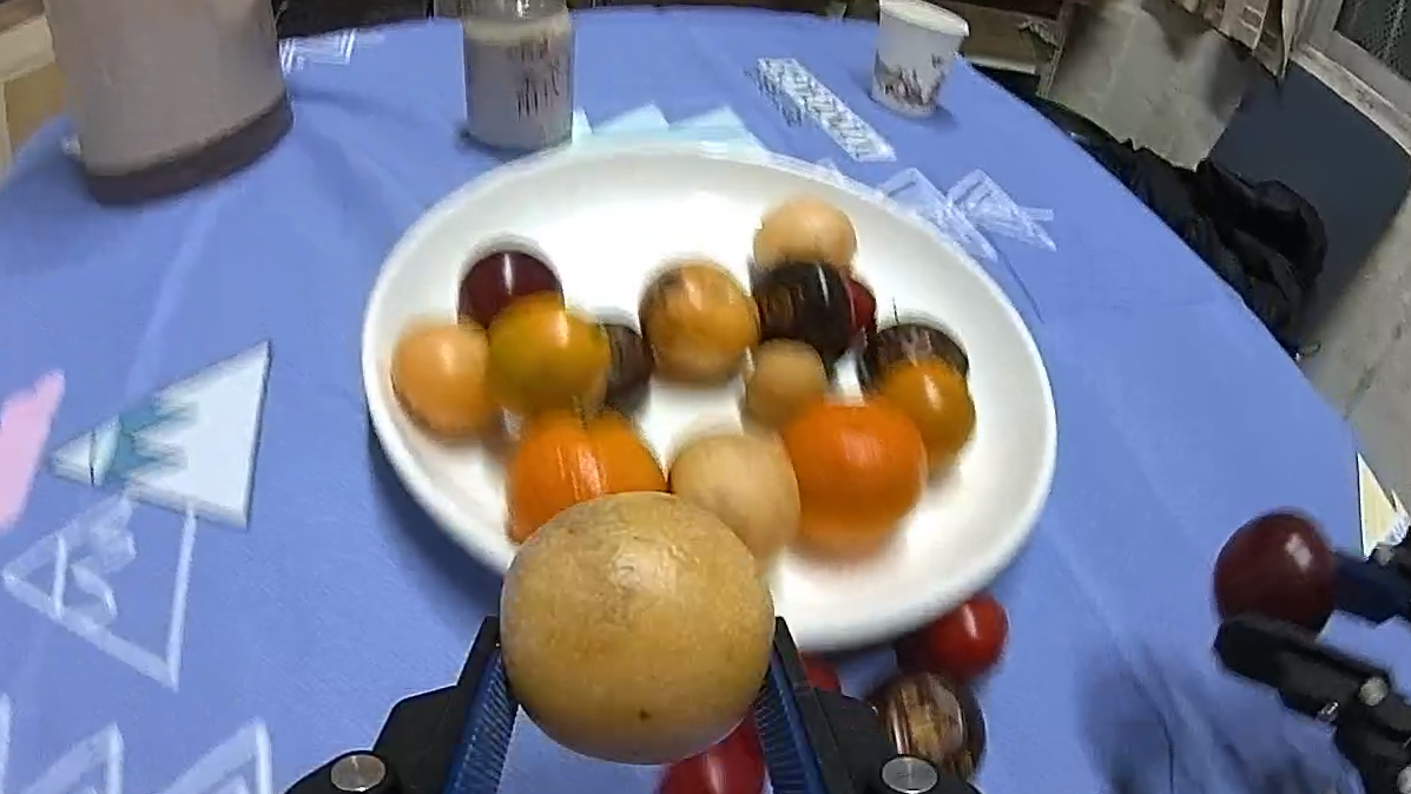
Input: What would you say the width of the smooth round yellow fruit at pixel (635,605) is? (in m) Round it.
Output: Around 0.04 metres
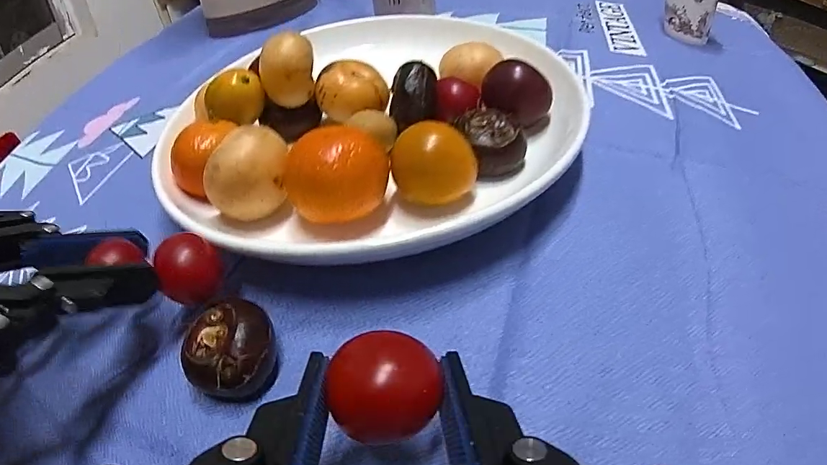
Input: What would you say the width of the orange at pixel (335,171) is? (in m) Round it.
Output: Around 0.05 metres
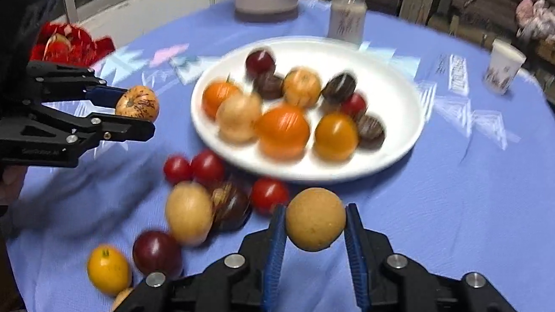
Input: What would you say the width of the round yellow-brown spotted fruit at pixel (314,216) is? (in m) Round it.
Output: Around 0.03 metres
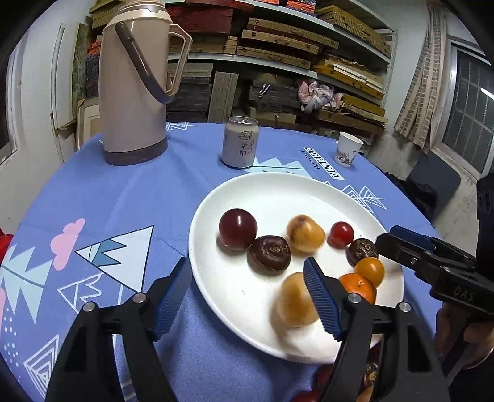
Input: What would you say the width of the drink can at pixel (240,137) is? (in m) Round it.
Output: Around 0.06 metres
